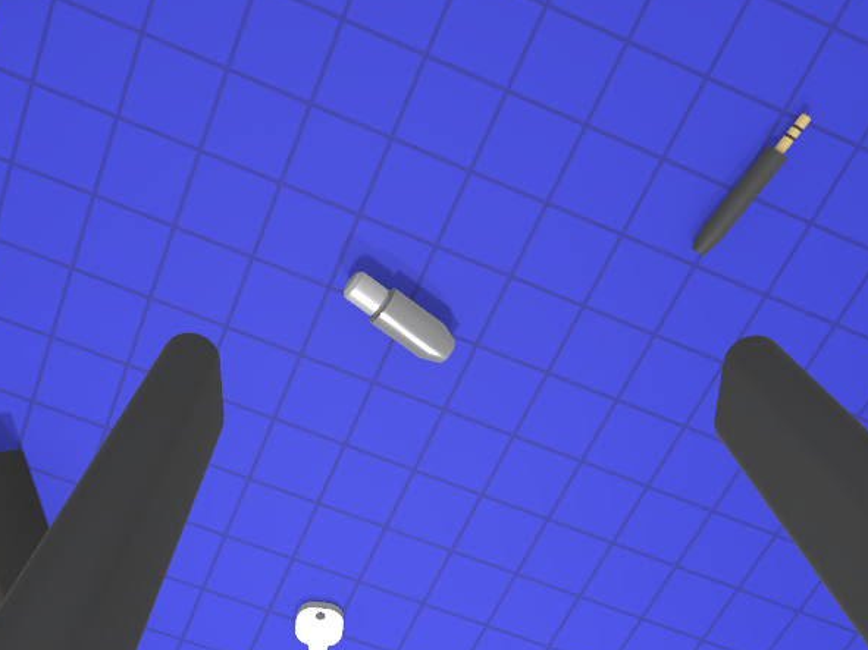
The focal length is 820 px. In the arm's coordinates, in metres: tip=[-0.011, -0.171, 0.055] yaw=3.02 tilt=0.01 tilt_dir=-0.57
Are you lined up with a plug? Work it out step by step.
Plug: pixel (400, 319)
Where the gripper would land: (439, 206)
Gap right in the image ≈ -0.014 m
Gap up in the image ≈ -0.036 m
Image right, in the arm's axes = (cos(yaw), sin(yaw)) = (cos(3.02), sin(3.02)) = (-0.993, 0.121)
Image up, in the arm's axes = (-sin(yaw), cos(yaw)) = (-0.121, -0.993)
Move = gap right × image right + gap up × image up = -0.014 × (-0.993, 0.121) + (-0.036) × (-0.121, -0.993) = (0.018, 0.034) m
New position = tip + move = (-0.011, -0.171) + (0.018, 0.034) = (0.007, -0.137) m
Length of the move = √(0.018² + 0.034²) = 0.038 m
Lined up (within 0.02 m)? 0.038 ≥ 0.02, so no
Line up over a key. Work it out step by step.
Key: pixel (317, 634)
Where the gripper would land: (439, 206)
Gap right in the image ≈ -0.046 m
Gap up in the image ≈ -0.183 m
Image right, in the arm's axes = (cos(yaw), sin(yaw)) = (cos(3.02), sin(3.02)) = (-0.993, 0.121)
Image up, in the arm's axes = (-sin(yaw), cos(yaw)) = (-0.121, -0.993)
Move = gap right × image right + gap up × image up = -0.046 × (-0.993, 0.121) + (-0.183) × (-0.121, -0.993) = (0.068, 0.176) m
New position = tip + move = (-0.011, -0.171) + (0.068, 0.176) = (0.057, 0.005) m
Length of the move = √(0.068² + 0.176²) = 0.189 m
Already lined up (within 0.02 m)? 0.189 ≥ 0.02, so no
